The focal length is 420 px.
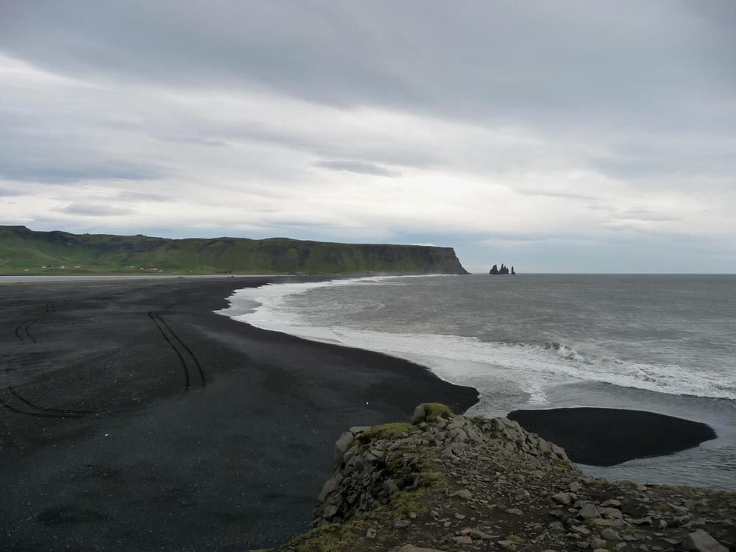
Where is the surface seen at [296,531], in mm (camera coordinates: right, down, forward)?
(-1467, 5269, 8625)

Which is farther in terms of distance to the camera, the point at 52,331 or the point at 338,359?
the point at 52,331

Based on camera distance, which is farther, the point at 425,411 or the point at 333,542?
the point at 425,411

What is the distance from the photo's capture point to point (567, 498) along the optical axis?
681 cm

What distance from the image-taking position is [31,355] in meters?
23.0

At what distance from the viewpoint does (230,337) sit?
29.7 metres

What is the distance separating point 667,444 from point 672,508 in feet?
30.3

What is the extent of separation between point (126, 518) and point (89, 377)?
12615 millimetres

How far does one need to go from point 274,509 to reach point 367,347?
19.5 meters

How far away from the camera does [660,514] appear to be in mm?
6109

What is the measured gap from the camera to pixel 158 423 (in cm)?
1402

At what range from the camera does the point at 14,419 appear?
13.9 m

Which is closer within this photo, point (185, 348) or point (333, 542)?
point (333, 542)

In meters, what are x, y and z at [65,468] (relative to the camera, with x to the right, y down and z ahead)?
(-7.86, 4.99, 10.83)

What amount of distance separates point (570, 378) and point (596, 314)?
37.9m

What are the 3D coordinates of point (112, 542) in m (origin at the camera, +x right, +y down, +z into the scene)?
(-4.98, 5.21, 8.15)

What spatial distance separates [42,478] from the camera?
10281 mm

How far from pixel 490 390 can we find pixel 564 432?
5074 millimetres

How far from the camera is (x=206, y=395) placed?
1702cm

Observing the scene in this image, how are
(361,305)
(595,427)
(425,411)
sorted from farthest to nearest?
1. (361,305)
2. (595,427)
3. (425,411)

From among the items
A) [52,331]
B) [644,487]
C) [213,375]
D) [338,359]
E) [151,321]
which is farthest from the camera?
[151,321]

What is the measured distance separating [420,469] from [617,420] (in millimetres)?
11291

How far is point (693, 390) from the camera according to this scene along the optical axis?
64.6ft
